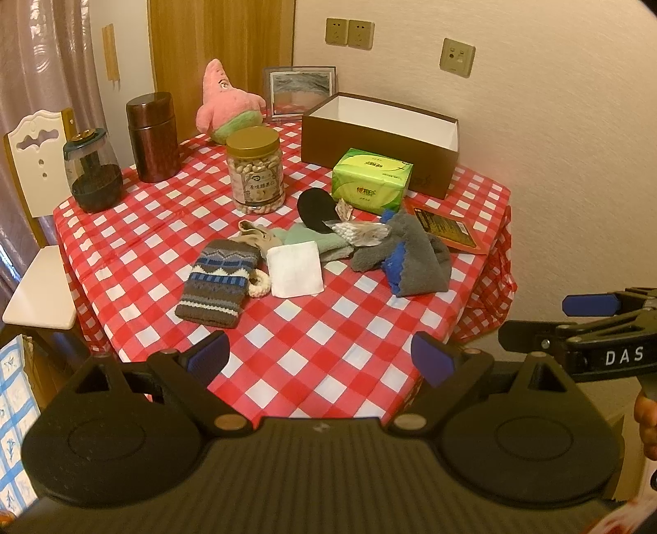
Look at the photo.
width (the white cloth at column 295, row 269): 7.2 cm
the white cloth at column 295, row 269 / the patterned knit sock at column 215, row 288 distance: 11.4 cm
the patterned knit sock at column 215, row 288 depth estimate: 39.6 cm
